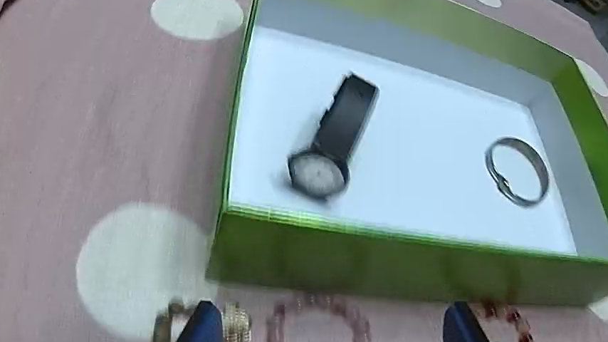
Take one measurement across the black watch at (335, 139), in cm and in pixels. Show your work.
Real span ≈ 7.0 cm
Opposite edges: (305, 194), (368, 82)
Span in the image = √((368 - 305)² + (194 - 82)²) = 129 px
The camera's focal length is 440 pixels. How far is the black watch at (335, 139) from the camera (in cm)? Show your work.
Distance = focal length · real span / span in the image = 440 · 7.0 / 129 = 23.9 cm
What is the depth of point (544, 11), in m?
0.562
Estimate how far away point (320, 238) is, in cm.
16.4
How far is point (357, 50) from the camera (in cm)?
33.2
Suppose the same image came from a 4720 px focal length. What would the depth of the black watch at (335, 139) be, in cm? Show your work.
Distance = focal length · real span / span in the image = 4720 · 7.0 / 129 = 256.1 cm
